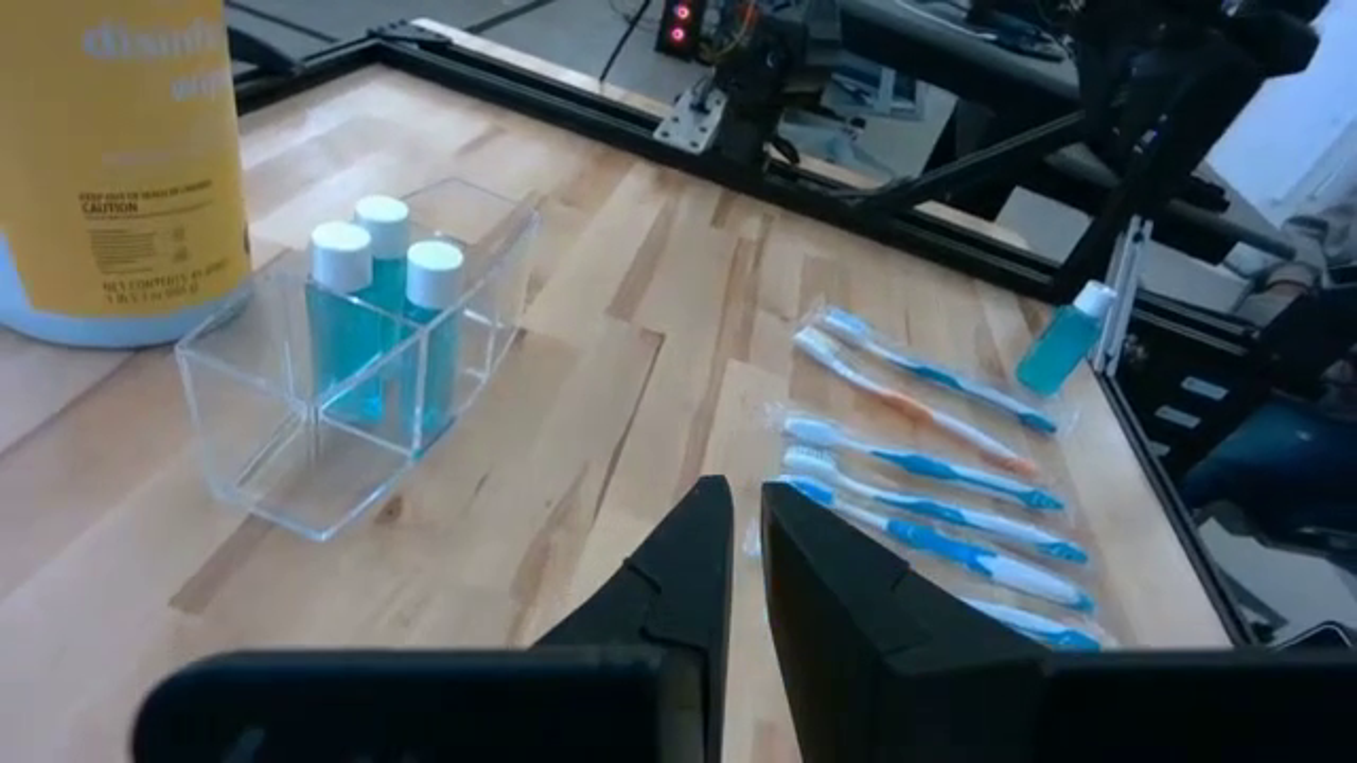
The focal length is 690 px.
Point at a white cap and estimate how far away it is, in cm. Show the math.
Pixel: (342, 242)
Endpoints: (342, 223), (342, 291)
Apparent span = 291 - 223 = 68 px
Actual span ≈ 2.9 cm
Depth = focal length · actual span / apparent span = 690 · 2.9 / 68 = 29.4 cm
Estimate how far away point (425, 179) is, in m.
0.54
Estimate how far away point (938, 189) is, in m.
0.65
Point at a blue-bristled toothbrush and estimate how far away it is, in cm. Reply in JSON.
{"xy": [813, 431], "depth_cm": 42.3}
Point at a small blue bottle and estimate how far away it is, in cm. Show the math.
Pixel: (1067, 340)
Endpoints: (1031, 387), (1106, 287)
Apparent span = √((1106 - 1031)² + (387 - 287)²) = 125 px
Actual span ≈ 9.2 cm
Depth = focal length · actual span / apparent span = 690 · 9.2 / 125 = 50.8 cm
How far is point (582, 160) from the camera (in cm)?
64.1
